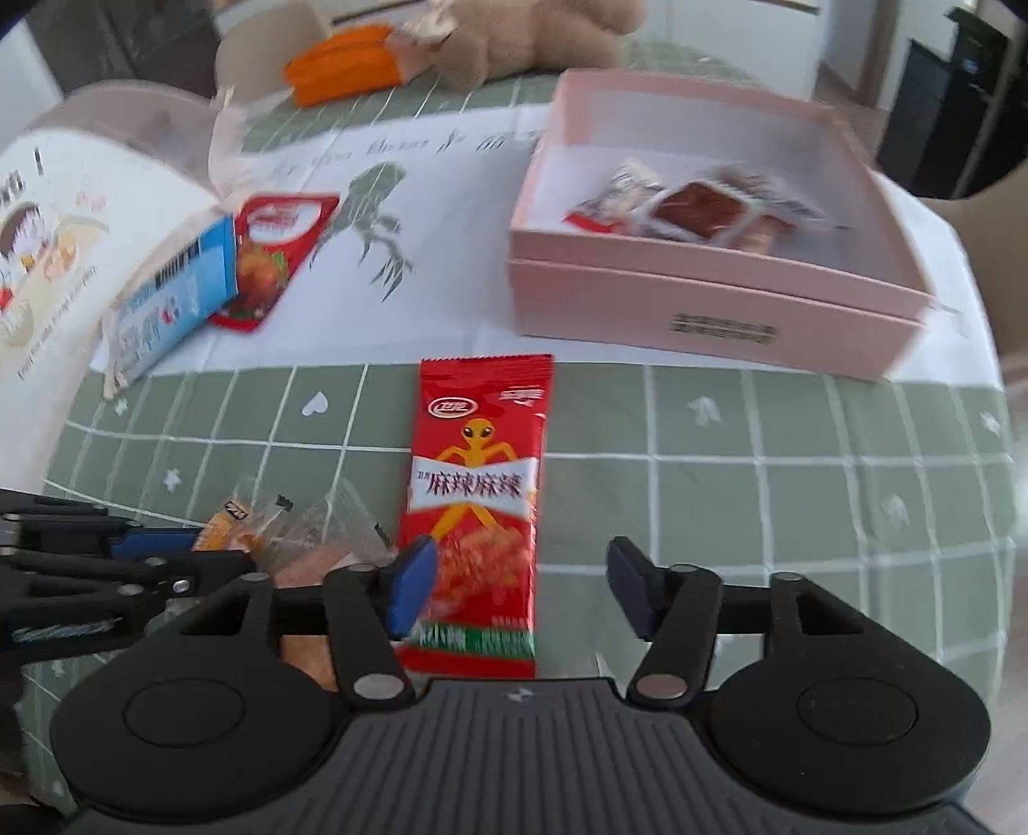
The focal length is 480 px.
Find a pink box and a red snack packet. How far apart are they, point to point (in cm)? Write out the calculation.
Pink box: at (836, 302), depth ≈ 16.8 cm
Red snack packet: at (480, 421), depth ≈ 20.8 cm
Offset across the image ≈ 16.2 cm
Depth offset = 20.8 - 16.8 = 4.0 cm
Distance = √(offset across the image² + depth offset²) = √(16.2² + 4.0²) = 16.7 cm
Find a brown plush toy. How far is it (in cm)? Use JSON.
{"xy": [476, 42], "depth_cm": 34.8}
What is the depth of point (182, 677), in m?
0.049
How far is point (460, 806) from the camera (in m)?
0.038
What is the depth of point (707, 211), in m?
0.239
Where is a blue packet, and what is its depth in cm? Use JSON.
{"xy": [194, 282], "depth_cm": 26.8}
